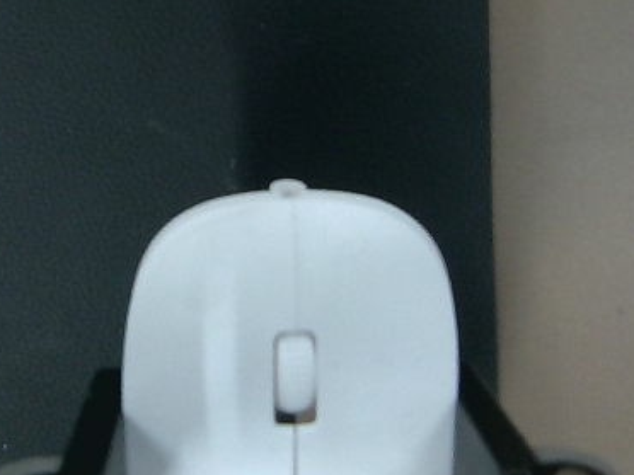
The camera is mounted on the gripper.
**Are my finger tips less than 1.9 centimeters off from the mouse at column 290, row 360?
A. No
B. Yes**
A

